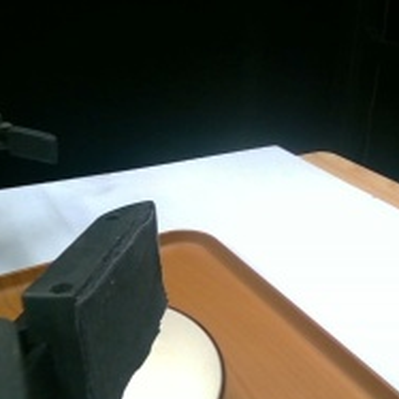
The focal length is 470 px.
Query: Please tell me the depth of the spot at <152, 171> as seen from the camera. Give it in inches. Digits only.
Result: 23
Query: Please tell me the depth of the bowl at <171, 393> as seen from the camera. Give it in inches. Digits only.
Result: 8
Query: Please tell me the depth of the spot at <284, 250> as seen from the camera. Give it in inches. Digits only.
Result: 17
Query: Please tell me the depth of the spot at <276, 15> as seen from the camera. Give it in inches. Digits only.
Result: 53
Query: Please tell me the depth of the spot at <32, 94> as seen from the camera. Give it in inches. Digits only.
Result: 43
Query: Please tell me the depth of the spot at <308, 84> as seen from the camera. Give it in inches. Digits only.
Result: 59
